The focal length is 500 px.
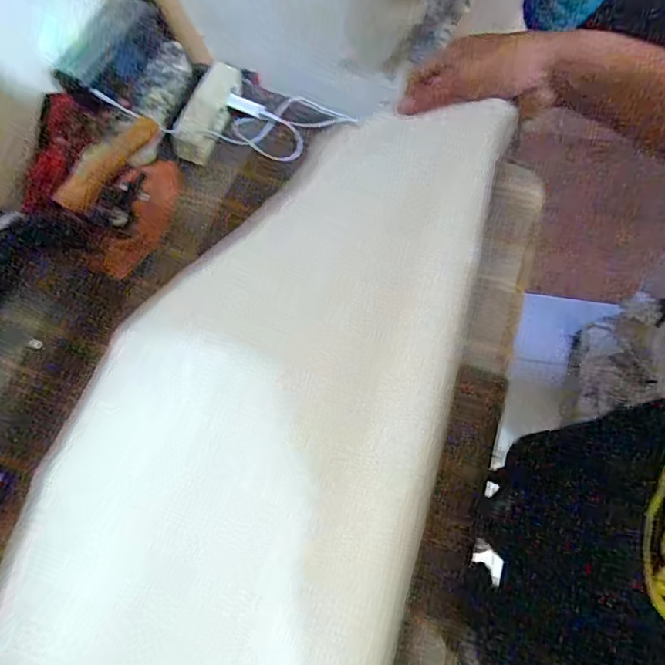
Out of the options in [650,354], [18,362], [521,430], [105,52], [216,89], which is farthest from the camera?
[521,430]

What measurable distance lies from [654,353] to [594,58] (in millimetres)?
1000

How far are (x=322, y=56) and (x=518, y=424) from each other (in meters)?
1.128

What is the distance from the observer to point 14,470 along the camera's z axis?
1.888 feet

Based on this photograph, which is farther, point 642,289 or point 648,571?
point 642,289

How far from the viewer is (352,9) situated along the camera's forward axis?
0.793 m

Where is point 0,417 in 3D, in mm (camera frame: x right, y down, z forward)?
(-393, 101, 586)

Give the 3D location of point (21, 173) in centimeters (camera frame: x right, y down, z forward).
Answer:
(-42.1, -21.5, 67.1)

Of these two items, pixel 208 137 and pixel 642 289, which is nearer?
pixel 208 137

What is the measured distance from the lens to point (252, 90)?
0.823m

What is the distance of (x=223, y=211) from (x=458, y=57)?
15.77 inches

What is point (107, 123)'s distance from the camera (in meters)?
0.706

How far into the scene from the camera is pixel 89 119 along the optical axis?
0.703m

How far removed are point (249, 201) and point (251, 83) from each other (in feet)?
0.769

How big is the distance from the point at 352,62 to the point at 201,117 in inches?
12.52

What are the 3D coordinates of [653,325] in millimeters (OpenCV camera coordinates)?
(766, -17, 1181)

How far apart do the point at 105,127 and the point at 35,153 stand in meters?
0.099

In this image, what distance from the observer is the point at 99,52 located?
70.7cm

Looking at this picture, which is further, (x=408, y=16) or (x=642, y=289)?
(x=642, y=289)

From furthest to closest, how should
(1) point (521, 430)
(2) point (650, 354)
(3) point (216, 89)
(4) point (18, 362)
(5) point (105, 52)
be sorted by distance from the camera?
(1) point (521, 430), (2) point (650, 354), (3) point (216, 89), (5) point (105, 52), (4) point (18, 362)

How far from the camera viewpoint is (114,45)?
714 mm

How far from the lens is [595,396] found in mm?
1364

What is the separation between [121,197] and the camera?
2.227 feet
